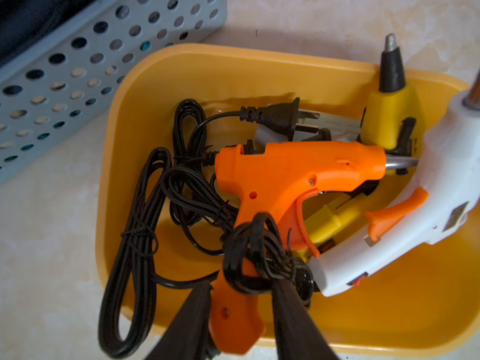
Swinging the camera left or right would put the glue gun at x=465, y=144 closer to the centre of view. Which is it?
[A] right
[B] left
A

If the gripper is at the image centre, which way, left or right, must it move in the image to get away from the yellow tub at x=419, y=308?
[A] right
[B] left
B

